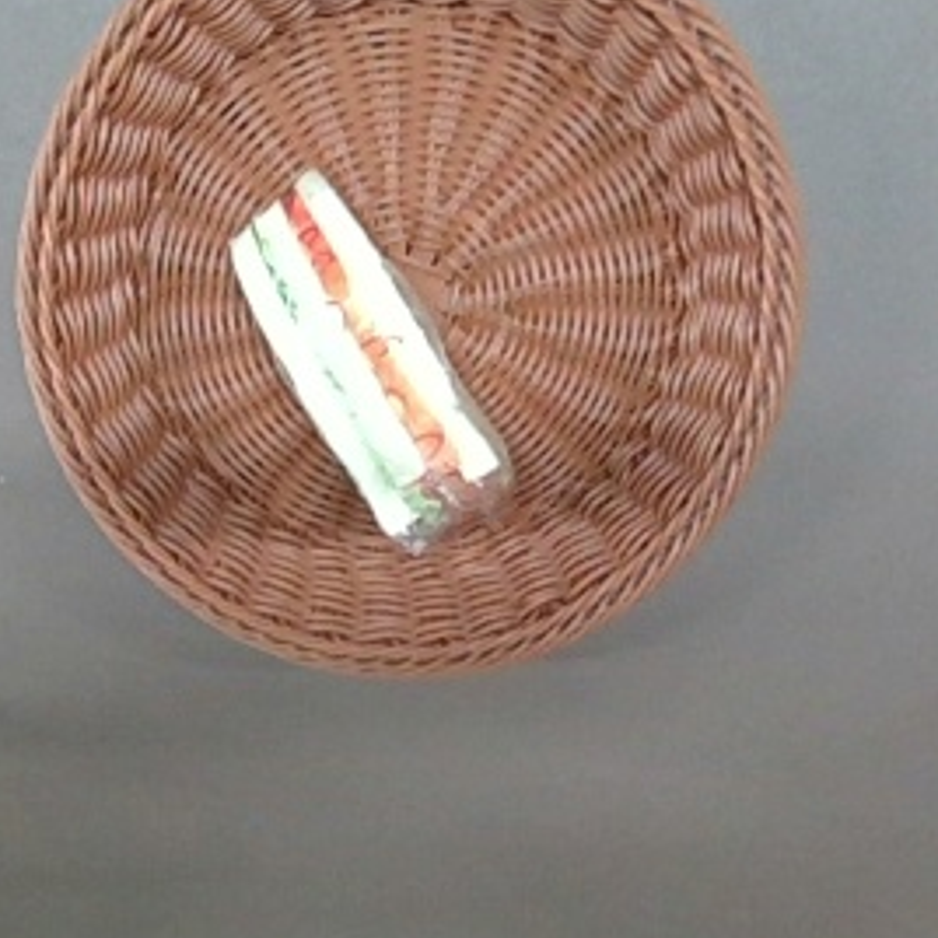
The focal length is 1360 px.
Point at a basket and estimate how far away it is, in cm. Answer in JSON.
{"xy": [645, 320], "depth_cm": 55.0}
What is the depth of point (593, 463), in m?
0.57
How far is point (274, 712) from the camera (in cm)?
62.7
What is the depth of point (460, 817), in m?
0.65
